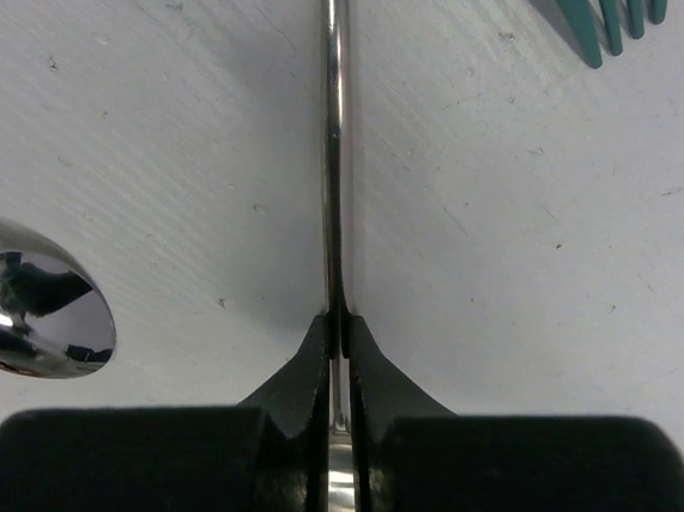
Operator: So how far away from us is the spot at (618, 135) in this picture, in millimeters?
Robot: 114 mm
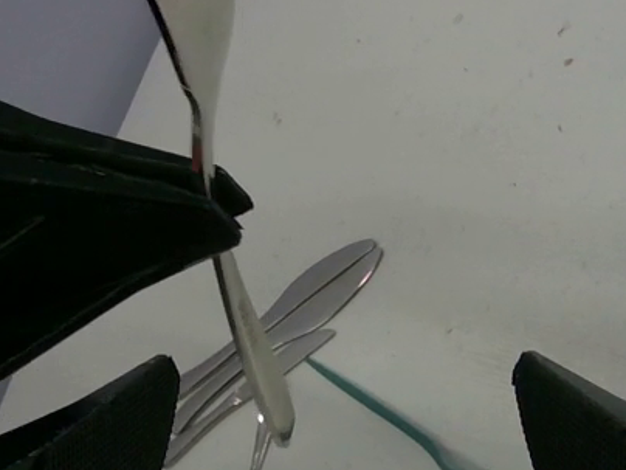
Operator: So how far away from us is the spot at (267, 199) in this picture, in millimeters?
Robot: 523 mm
